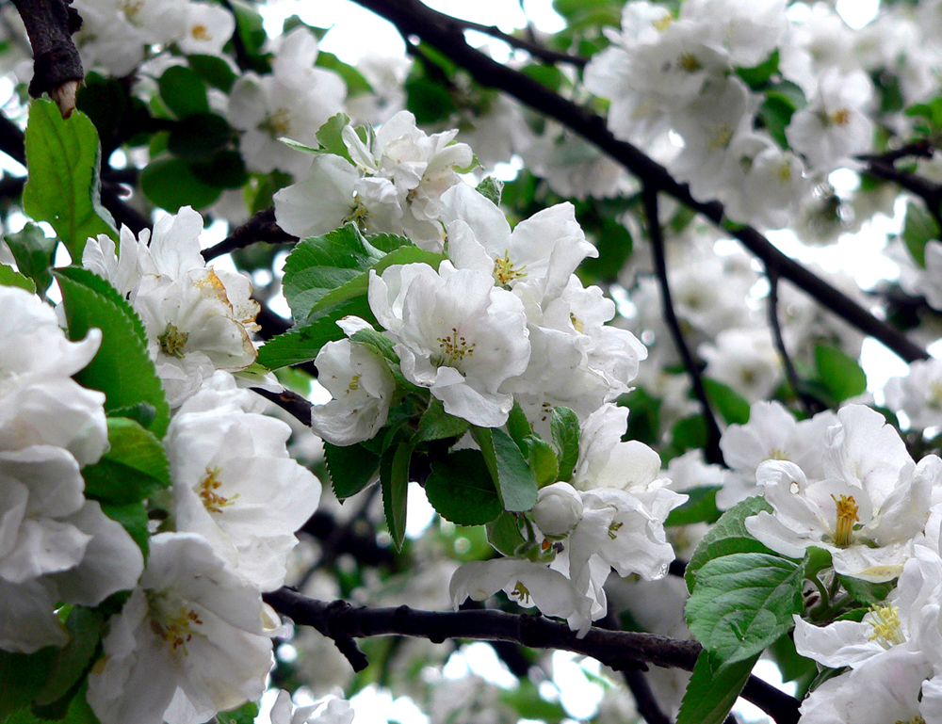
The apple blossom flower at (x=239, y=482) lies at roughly 0.316 m from the camera.
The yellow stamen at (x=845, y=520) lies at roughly 0.373 m from the camera.
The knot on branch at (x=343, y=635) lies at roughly 0.408 m from the camera.
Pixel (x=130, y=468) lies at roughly 0.292 m from the camera.
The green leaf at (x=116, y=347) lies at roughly 0.306 m from the camera.
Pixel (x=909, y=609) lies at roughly 0.334 m from the camera.
